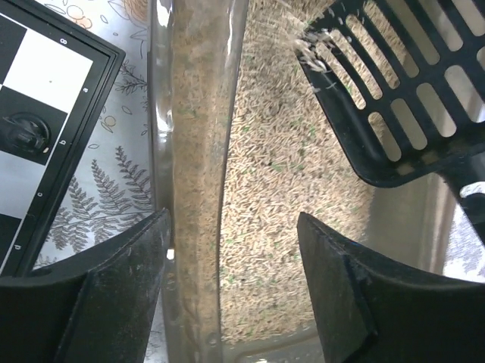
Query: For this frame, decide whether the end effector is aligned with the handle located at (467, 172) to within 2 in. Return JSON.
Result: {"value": false}
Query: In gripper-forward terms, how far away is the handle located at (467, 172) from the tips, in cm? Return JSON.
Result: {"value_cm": 1.9}
